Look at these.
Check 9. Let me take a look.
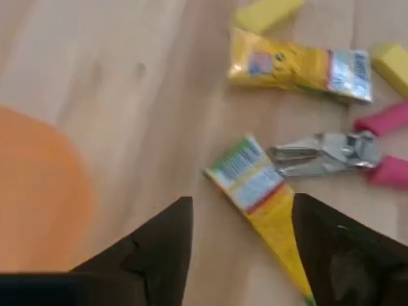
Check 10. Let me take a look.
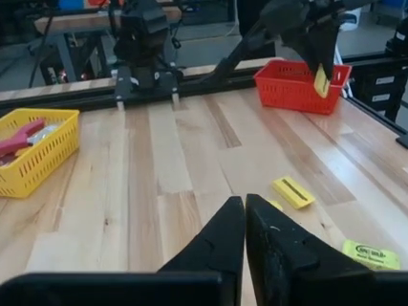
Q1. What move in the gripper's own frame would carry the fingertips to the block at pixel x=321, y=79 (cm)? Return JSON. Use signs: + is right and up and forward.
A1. {"right_cm": 14, "up_cm": 0, "forward_cm": 37}

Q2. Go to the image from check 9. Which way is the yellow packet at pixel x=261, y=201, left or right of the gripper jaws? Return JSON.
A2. {"answer": "right"}

